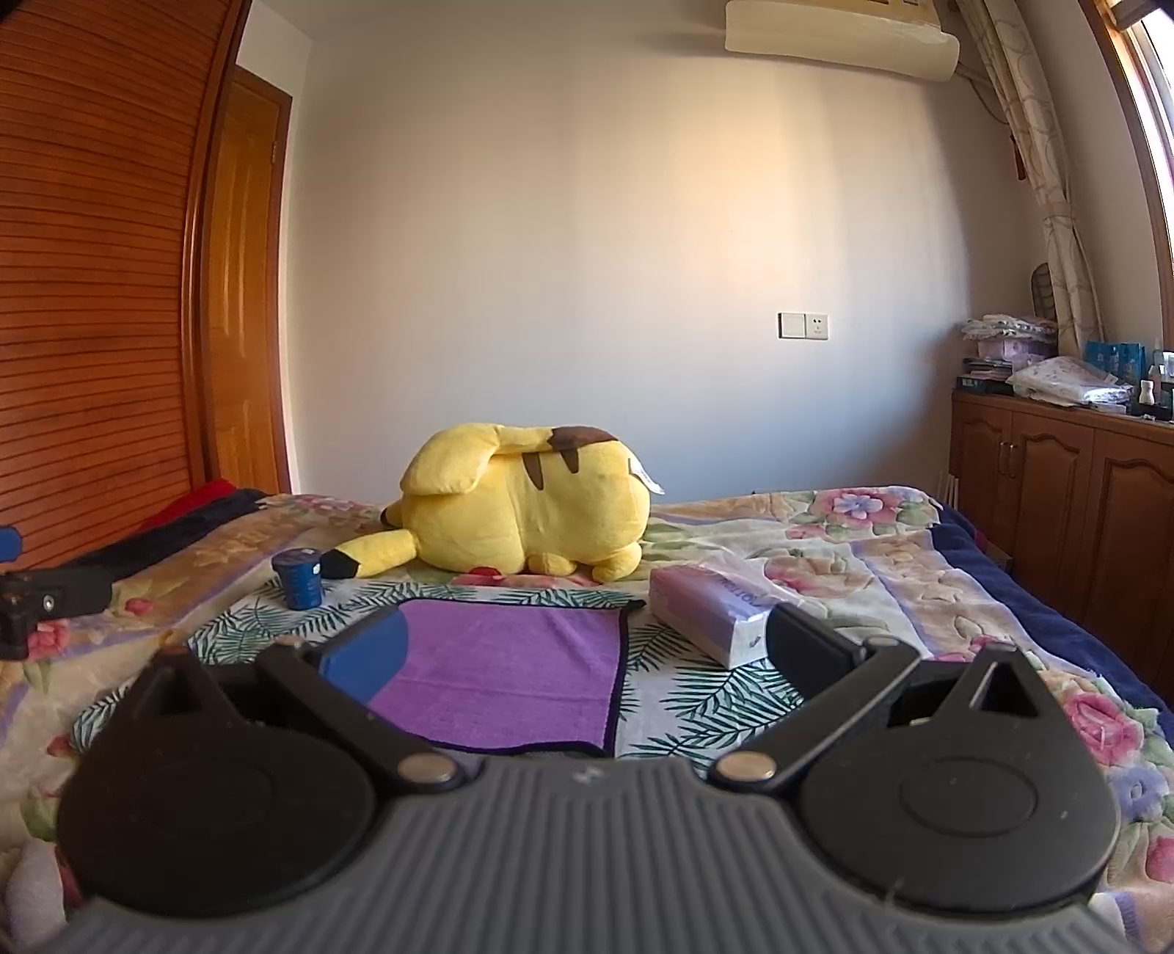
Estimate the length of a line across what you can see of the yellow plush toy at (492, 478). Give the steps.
True size ≈ 21.0 cm
Edge pixels: (491, 567), (493, 425)
Size in pixels = √((493 - 491)² + (567 - 425)²) = 142 px
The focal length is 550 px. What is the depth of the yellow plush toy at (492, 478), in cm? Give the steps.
Distance = focal length · true size / size in pixels = 550 · 21.0 / 142 = 81.3 cm
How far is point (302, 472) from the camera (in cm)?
194.3
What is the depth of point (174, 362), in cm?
81.8
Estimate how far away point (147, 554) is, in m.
0.65
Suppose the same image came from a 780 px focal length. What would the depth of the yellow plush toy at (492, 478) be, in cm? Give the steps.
Distance = focal length · true size / size in pixels = 780 · 21.0 / 142 = 115.4 cm
